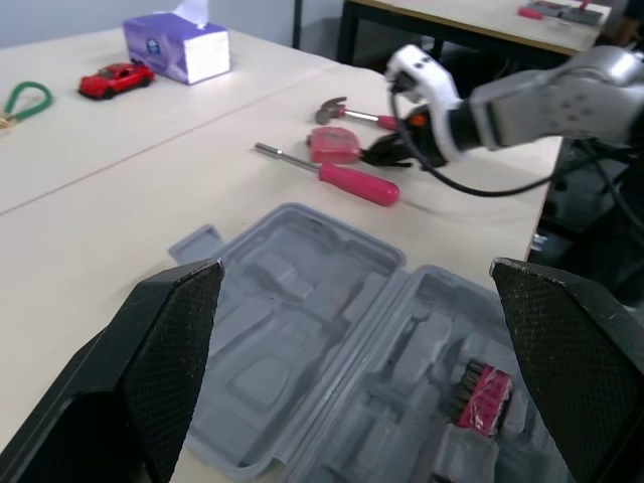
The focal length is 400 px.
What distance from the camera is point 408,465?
0.672ft

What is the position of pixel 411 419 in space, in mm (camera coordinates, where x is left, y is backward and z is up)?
(-50, -224, -104)

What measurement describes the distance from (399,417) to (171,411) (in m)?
0.184

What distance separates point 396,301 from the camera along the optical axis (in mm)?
277

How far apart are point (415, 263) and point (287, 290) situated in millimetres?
117

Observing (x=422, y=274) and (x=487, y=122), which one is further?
(x=487, y=122)

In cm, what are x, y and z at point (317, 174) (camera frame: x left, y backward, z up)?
(0.7, -42.7, 6.7)

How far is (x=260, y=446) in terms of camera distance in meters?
0.203

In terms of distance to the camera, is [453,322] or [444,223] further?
[444,223]

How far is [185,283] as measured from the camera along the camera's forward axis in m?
0.077

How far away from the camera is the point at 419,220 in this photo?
1.252 feet

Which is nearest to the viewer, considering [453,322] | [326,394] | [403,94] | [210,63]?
[326,394]

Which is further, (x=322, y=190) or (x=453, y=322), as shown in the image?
(x=322, y=190)

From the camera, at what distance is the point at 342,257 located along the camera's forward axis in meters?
0.321

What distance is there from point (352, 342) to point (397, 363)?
0.031m

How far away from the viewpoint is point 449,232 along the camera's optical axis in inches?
14.66

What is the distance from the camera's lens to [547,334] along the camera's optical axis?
3.10 inches

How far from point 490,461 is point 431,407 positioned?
41 mm

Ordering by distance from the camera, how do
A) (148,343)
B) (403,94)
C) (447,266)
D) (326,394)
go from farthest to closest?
(403,94)
(447,266)
(326,394)
(148,343)

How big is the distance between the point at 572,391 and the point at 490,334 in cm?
22.3

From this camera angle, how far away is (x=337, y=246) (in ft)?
1.073

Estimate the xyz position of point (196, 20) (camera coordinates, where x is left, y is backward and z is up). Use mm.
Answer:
(182, -562, 309)

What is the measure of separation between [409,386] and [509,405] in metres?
0.058
